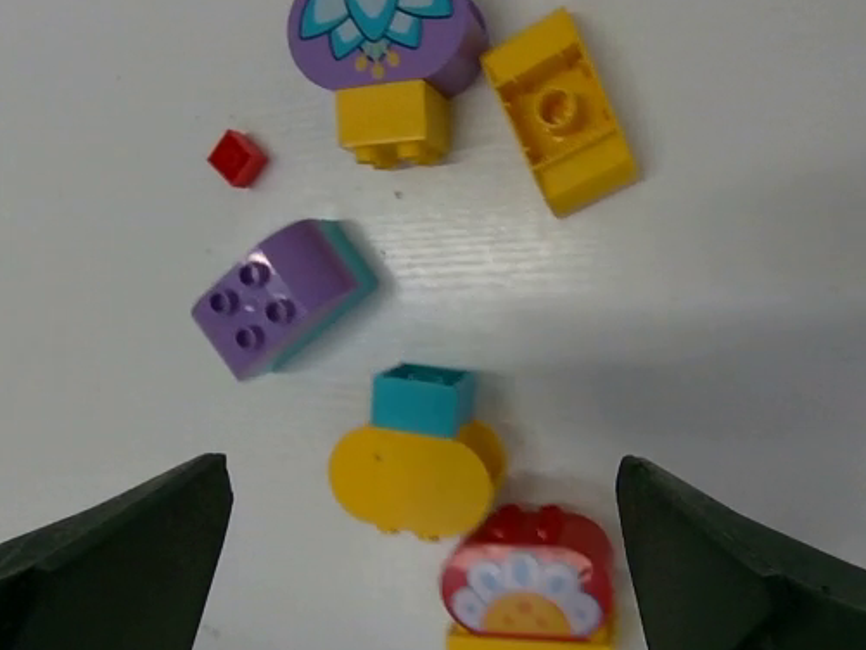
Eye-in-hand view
Q1. I'm about to grab the purple brick located at column 291, row 280. How wide is it?
A1. About 3.3 cm.

Q2. depth from camera for the yellow brick located at column 394, row 123
A2. Roughly 22.5 cm.

Q3. What's your best estimate of how long the purple brick located at column 291, row 280 is?
A3. 5.7 cm or so.

